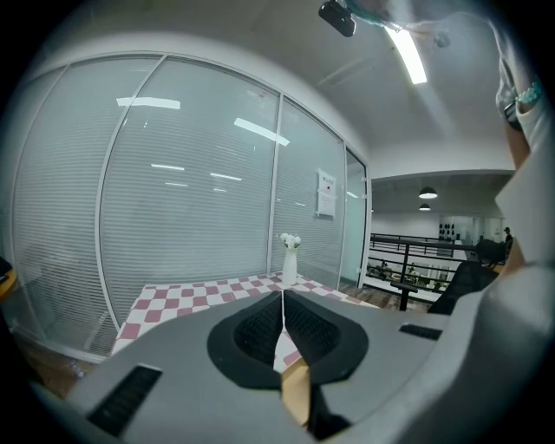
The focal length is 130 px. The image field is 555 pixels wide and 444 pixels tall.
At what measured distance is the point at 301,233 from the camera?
3.742 feet

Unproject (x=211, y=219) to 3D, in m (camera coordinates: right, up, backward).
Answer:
(-0.403, 0.022, -0.726)

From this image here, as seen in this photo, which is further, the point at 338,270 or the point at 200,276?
the point at 338,270

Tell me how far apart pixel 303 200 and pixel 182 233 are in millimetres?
953

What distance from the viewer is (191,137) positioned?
615 millimetres

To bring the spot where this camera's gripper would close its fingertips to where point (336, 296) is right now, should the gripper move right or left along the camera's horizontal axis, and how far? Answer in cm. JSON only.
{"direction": "right", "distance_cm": 30.7}

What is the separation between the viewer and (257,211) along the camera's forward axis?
898 mm

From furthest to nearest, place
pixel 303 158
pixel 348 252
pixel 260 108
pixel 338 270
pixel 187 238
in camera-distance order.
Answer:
1. pixel 348 252
2. pixel 338 270
3. pixel 303 158
4. pixel 260 108
5. pixel 187 238

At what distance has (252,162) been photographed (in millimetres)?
857

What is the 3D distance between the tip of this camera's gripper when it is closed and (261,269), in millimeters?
875

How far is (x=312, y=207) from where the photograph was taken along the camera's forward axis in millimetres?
1215

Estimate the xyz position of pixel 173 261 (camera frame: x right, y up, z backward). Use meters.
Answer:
(-0.596, -0.214, -0.601)

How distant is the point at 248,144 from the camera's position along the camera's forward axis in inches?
32.59

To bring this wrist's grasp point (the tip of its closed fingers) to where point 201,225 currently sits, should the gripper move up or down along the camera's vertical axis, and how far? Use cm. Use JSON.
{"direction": "up", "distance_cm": 4.4}

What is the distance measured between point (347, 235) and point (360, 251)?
67.8cm

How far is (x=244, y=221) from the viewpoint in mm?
844

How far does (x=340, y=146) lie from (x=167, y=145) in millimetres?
1852

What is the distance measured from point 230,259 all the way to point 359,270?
230.0 cm

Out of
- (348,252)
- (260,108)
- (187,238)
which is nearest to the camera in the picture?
(187,238)

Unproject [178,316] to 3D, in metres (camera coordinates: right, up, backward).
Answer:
(-0.387, -0.357, -0.363)

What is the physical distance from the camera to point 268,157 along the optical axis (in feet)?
3.029

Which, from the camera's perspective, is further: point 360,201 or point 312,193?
point 360,201

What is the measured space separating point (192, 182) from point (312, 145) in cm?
114.6

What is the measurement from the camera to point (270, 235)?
3.106 feet

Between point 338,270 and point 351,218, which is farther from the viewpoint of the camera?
point 351,218

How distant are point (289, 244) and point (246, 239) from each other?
29.8cm

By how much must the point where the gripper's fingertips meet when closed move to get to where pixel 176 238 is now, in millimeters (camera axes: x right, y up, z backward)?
(-577, -33, -505)
